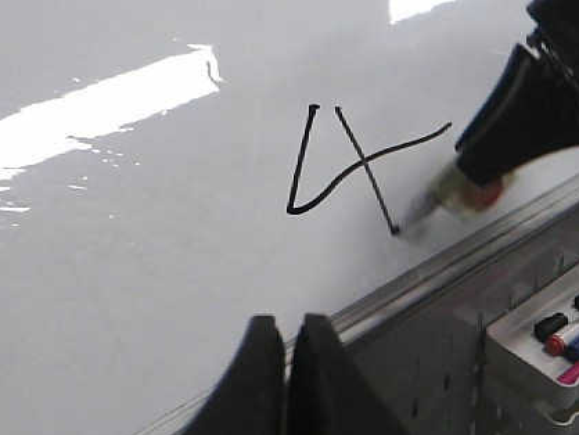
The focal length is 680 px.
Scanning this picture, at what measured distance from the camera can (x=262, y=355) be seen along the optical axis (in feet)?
0.32

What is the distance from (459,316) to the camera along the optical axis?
57.3cm

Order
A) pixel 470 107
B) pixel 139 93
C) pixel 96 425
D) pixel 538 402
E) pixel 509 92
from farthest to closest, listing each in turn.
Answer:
pixel 538 402 > pixel 470 107 > pixel 139 93 > pixel 509 92 > pixel 96 425

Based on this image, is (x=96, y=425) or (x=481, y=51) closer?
(x=96, y=425)

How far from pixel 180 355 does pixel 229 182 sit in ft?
0.35

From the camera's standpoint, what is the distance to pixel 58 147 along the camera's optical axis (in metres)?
0.39

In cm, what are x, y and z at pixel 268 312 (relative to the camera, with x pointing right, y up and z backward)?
(-1.2, -5.4, -39.5)

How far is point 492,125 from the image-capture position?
38.4 centimetres

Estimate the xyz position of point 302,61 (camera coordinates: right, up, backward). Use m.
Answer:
(0.009, 0.109, -0.471)

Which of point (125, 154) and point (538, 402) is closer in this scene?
point (125, 154)

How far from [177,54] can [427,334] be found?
0.957 ft

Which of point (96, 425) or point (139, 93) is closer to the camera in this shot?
point (96, 425)

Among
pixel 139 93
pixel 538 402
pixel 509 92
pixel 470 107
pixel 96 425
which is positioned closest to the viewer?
pixel 96 425

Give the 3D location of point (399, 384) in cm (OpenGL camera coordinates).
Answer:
(8.7, -13.1, -55.2)

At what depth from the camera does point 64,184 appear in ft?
1.24

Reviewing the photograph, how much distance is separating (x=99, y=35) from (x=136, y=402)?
220mm

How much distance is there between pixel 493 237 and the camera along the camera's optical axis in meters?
0.47

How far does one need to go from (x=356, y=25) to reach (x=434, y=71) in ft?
0.23

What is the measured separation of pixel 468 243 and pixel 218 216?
17.4 centimetres

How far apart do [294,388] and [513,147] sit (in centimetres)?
32.0

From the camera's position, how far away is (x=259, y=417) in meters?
0.08

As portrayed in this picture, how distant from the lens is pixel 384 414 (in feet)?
0.28

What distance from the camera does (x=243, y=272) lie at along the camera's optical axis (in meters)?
0.40
